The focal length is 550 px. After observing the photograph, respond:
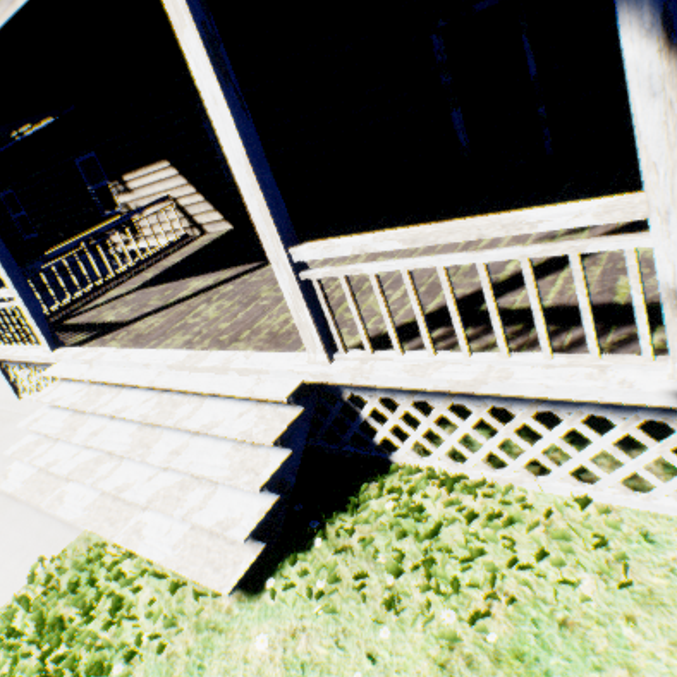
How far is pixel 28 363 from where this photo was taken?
8.56 metres

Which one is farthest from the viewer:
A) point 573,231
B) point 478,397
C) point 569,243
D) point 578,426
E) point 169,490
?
point 573,231

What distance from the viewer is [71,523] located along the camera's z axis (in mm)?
5646

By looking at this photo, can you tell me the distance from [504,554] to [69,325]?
774cm

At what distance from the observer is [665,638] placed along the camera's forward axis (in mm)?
3081

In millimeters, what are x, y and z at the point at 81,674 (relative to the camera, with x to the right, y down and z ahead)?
(-1850, 2385, 3977)

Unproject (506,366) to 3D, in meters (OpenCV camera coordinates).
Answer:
(1.06, 0.17, 3.67)

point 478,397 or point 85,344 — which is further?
point 85,344

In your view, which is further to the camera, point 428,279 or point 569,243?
point 428,279

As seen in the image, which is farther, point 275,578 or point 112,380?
point 112,380

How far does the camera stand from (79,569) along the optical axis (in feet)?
16.1

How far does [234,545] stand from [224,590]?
40 centimetres

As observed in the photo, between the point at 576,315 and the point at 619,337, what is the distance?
1.43 ft

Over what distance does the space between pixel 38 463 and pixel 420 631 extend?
482 centimetres

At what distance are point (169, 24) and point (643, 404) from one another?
23.2ft

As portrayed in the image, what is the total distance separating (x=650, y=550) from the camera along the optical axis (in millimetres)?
3512

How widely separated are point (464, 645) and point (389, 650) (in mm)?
444

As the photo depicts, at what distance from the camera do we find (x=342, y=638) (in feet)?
11.9

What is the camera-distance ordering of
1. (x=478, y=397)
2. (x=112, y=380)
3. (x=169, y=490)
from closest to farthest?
(x=478, y=397) → (x=169, y=490) → (x=112, y=380)

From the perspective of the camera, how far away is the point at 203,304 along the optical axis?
24.1 ft

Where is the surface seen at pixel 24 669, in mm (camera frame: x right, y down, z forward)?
(-2363, 2464, 4130)

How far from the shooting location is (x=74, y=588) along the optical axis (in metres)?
4.75

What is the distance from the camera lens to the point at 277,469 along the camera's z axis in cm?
437
